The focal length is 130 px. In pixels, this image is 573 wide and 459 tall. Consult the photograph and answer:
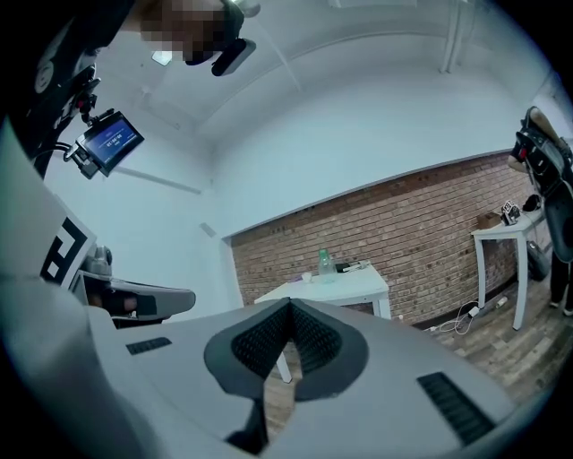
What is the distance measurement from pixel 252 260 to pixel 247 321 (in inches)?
65.84

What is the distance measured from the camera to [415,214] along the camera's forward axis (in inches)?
36.92

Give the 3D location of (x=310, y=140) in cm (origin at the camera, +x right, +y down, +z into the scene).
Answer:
(21.1, -97.5, 127.9)

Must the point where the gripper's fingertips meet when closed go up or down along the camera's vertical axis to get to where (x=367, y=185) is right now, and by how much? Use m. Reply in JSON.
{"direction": "up", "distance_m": 0.452}

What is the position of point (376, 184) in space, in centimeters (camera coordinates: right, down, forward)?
(75.4, -41.4, 103.5)

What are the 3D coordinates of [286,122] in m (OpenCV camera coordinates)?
(-0.056, -1.378, 1.436)

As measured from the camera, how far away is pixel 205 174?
181.7 cm

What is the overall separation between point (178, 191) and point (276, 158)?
131.5 cm

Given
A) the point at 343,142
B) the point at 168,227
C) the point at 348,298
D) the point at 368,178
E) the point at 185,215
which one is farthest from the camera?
the point at 185,215

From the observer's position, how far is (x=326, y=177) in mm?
1184

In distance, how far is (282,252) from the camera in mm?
1477

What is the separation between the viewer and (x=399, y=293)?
3.088 ft

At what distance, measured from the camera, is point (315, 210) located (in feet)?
4.43

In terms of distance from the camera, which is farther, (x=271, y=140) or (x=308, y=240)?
(x=271, y=140)

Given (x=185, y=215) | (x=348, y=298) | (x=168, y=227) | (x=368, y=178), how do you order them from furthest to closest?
(x=185, y=215) → (x=168, y=227) → (x=368, y=178) → (x=348, y=298)

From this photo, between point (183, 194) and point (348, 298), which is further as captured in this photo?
point (183, 194)

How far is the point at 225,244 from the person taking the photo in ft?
5.85

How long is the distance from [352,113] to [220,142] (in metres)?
2.14

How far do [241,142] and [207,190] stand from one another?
2.925ft

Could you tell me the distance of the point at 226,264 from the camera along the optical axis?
5.590ft

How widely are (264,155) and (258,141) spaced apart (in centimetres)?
30.9

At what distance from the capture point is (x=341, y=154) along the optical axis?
44.60 inches

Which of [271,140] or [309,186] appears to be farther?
[271,140]

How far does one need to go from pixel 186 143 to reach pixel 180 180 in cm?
68.7

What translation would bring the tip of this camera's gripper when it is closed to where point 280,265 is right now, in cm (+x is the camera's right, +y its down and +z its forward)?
(-10.2, 32.9, 136.5)

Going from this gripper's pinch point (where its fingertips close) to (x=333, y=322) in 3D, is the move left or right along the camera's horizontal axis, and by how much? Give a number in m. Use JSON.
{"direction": "right", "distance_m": 0.032}

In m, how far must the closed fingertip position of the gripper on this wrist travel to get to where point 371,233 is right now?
1.24
